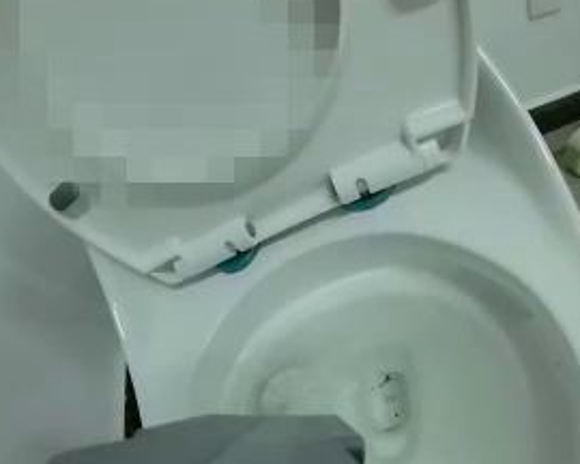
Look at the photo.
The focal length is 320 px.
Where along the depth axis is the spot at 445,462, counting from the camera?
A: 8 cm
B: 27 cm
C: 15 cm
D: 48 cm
B
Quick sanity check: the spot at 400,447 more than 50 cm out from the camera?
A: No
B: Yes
A
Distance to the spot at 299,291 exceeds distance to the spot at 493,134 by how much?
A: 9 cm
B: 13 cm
A
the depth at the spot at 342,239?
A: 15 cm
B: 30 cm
B
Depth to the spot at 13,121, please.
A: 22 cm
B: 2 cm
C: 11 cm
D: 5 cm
A
